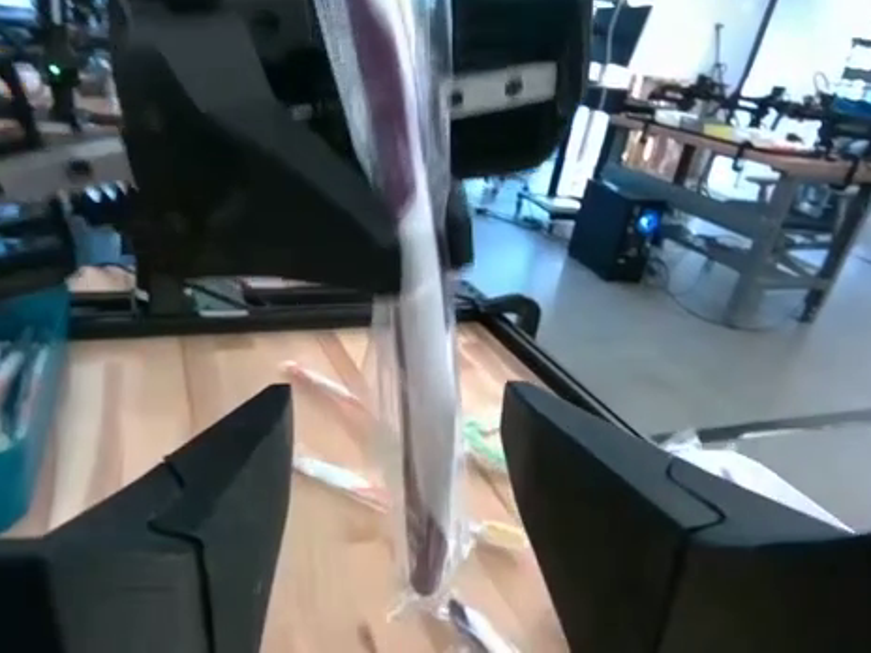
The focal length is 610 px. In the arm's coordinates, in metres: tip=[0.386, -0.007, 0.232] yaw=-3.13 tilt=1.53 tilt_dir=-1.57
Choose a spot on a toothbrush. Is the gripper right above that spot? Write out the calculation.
Toothbrush: pixel (404, 316)
Where the gripper would land: (412, 414)
Offset right in the picture ≈ -0.004 m
Offset up in the picture ≈ -0.006 m, ignoring height (the point only appears above the landing spot because of the viewpoint)
Picture right, in the arm's axes = (cos(yaw), sin(yaw)) = (cos(-3.13), sin(-3.13)) = (-1.000, -0.012)
Picture up, in the arm's axes = (-sin(yaw), cos(yaw)) = (0.012, -1.000)
Move = offset right * picture right + offset up * picture up = -0.004 * (-1.000, -0.012) + (-0.006) * (0.012, -1.000) = (0.004, 0.006) m
New position = tip + move = (0.386, -0.007) + (0.004, 0.006) = (0.390, -0.001) m
Length of the move = sqrt(0.004^2 + 0.006^2) = 0.007 m
Lined up (within 0.02 m)? 0.007 < 0.02, so yes
